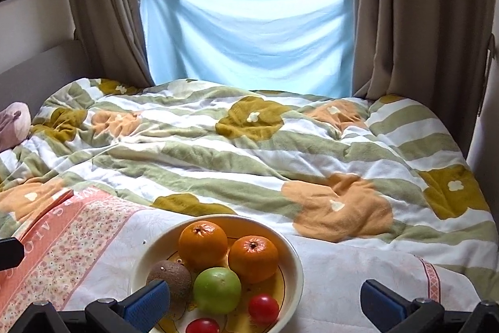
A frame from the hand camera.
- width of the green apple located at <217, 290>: 5 cm
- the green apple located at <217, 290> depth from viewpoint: 29 cm
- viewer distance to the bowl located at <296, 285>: 32 cm
